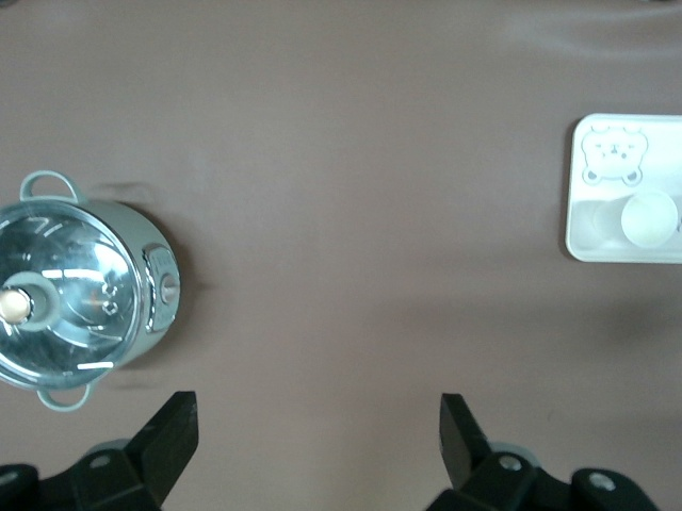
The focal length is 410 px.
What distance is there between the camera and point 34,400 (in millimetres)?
660

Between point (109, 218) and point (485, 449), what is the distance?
53.8cm

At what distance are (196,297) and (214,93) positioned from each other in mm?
315

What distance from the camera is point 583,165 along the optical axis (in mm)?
629

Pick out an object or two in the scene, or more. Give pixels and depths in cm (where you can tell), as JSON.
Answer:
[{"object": "glass lid", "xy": [75, 299]}, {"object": "tray", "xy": [597, 240], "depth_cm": 64.0}]

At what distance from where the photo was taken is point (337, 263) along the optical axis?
0.644 metres

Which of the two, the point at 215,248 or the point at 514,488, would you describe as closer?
the point at 514,488

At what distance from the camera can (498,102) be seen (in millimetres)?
624

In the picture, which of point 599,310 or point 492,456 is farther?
point 599,310

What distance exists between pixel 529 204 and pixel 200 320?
0.545 m

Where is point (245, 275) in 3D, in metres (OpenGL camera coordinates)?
(-0.154, -0.024, -0.645)

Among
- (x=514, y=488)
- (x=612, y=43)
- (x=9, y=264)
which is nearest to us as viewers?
(x=514, y=488)

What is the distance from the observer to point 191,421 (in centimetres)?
14.8

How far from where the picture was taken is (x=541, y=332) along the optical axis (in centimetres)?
65.6

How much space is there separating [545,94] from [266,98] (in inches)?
16.62

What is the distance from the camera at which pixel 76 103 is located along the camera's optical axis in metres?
0.620

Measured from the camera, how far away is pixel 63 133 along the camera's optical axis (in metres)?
0.624

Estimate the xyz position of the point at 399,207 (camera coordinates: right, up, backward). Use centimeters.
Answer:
(8.4, 8.2, -63.7)
